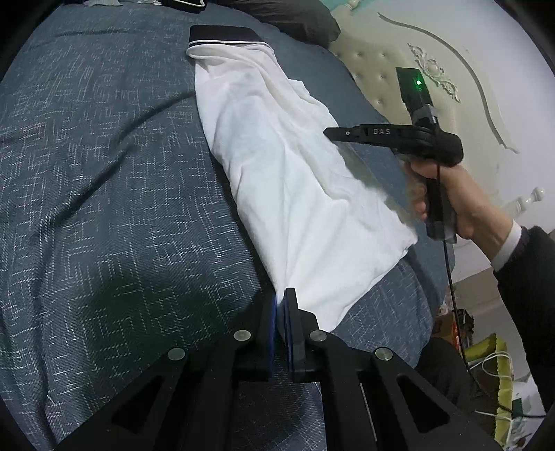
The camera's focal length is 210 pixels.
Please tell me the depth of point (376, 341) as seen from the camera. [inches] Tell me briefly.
Close to 6.5 in.
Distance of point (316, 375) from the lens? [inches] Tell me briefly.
Maybe 2.5 in.
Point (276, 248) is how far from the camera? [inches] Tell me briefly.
It's about 5.1 in away.
